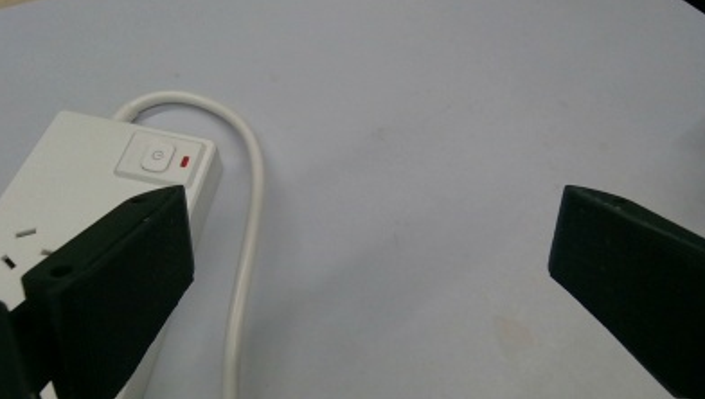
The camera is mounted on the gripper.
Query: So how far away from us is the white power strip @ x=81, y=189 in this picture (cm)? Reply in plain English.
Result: Depth: 18.4 cm.
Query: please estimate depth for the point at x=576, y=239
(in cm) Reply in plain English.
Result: It's roughly 8.7 cm from the lens.
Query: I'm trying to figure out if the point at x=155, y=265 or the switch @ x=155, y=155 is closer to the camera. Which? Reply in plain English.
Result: The nearer one is the point at x=155, y=265.
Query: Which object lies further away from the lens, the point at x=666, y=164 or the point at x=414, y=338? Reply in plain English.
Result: The point at x=666, y=164 is further.
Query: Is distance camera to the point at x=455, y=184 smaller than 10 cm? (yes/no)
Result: No
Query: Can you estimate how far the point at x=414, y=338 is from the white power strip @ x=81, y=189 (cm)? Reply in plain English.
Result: It comes to 17.8 cm.
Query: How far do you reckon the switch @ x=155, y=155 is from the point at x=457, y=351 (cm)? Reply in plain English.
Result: Roughly 18.2 cm.
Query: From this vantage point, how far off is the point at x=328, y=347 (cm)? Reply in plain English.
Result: About 18.9 cm.
